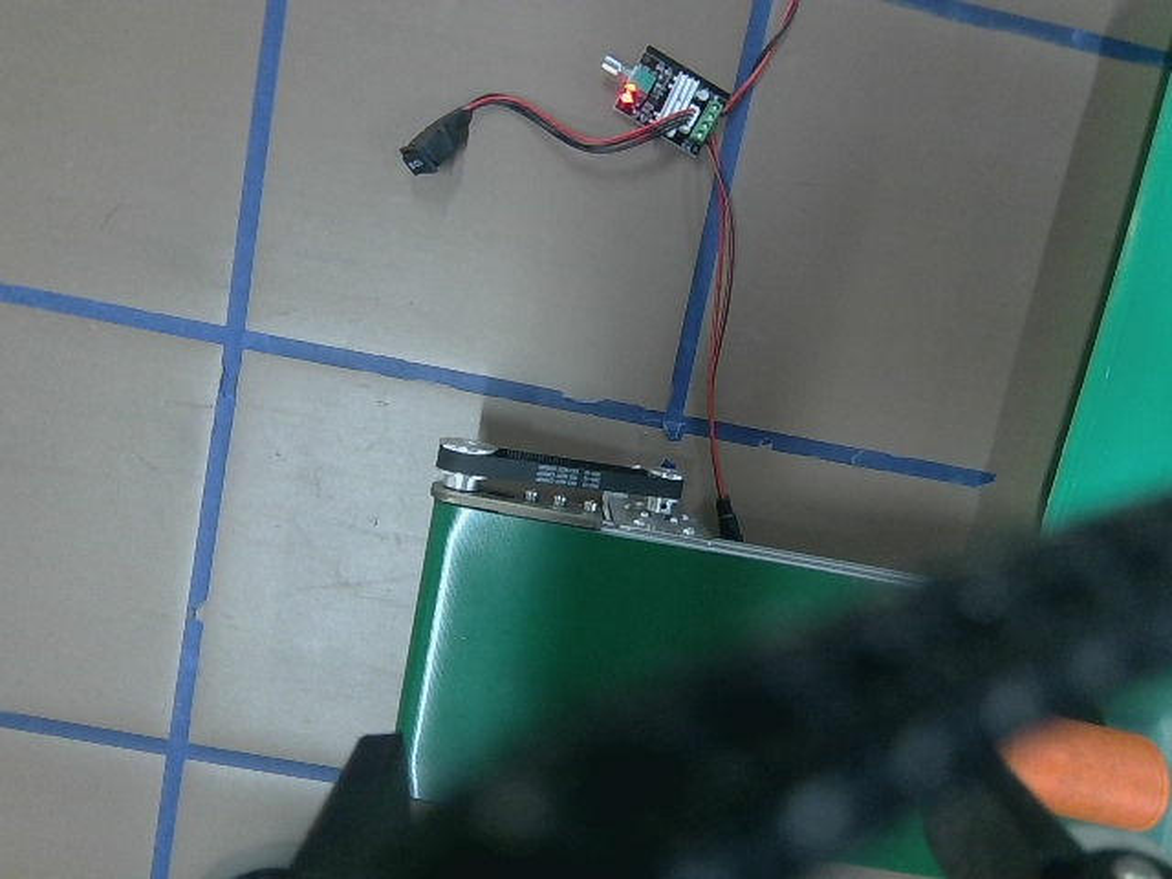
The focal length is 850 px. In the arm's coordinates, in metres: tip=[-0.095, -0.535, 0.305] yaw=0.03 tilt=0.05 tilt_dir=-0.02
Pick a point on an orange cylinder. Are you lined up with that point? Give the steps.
Orange cylinder: pixel (1092, 773)
Where the gripper would land: (656, 747)
Error right in the picture ~ 0.225 m
Error up in the picture ~ -0.126 m
Picture right, in the arm's axes = (cos(yaw), sin(yaw)) = (cos(0.03), sin(0.03)) = (1.000, 0.030)
Picture up, in the arm's axes = (-sin(yaw), cos(yaw)) = (-0.030, 1.000)
Move = error right * picture right + error up * picture up = 0.225 * (1.000, 0.030) + (-0.126) * (-0.030, 1.000) = (0.229, -0.119) m
Goal = tip + move = (-0.095, -0.535) + (0.229, -0.119) = (0.134, -0.654) m
Distance to move = sqrt(0.229**2 + (-0.119)**2) = 0.258 m
Lined up (within 0.02 m)? 0.258 >= 0.02, so no
